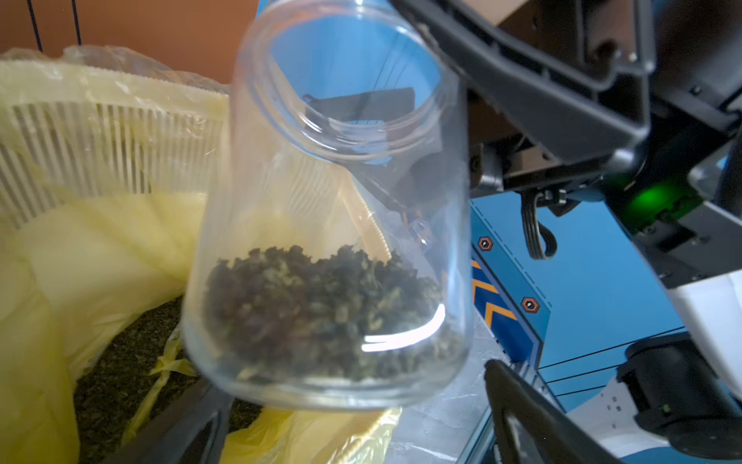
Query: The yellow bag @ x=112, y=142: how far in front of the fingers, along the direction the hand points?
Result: 121 millimeters
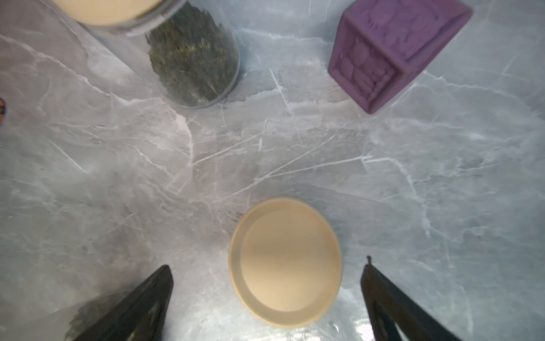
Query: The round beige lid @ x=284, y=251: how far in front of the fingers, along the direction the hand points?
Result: 36 millimeters
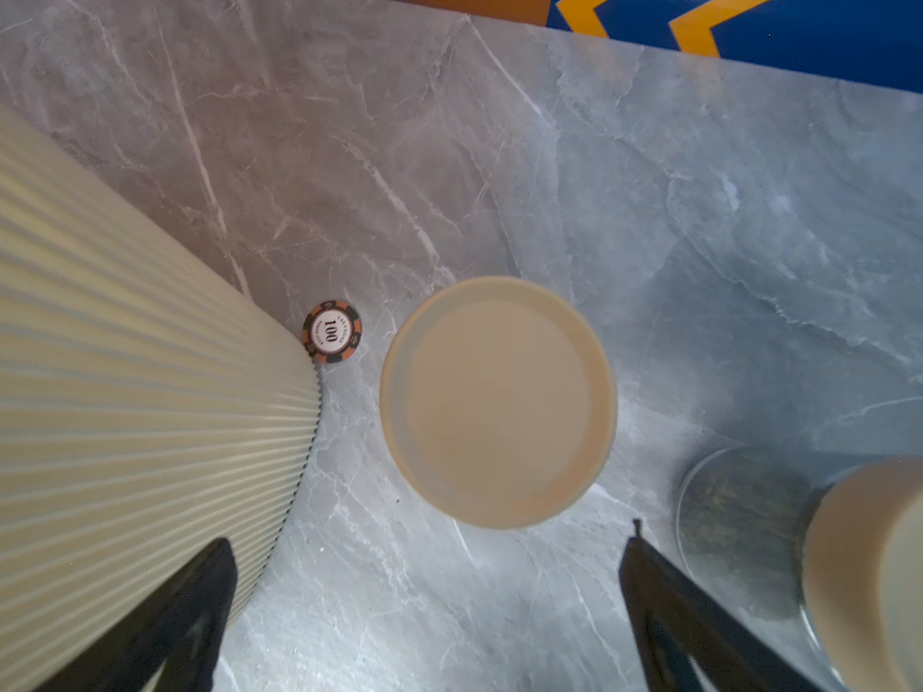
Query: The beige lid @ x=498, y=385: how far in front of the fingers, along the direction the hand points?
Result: 51 millimeters
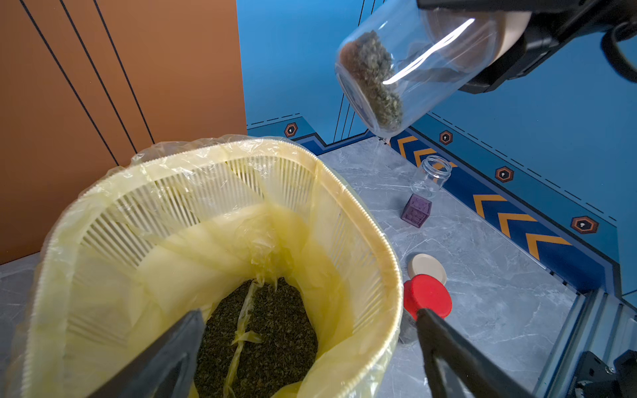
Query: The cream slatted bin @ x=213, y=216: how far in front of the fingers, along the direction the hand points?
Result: 182 millimeters
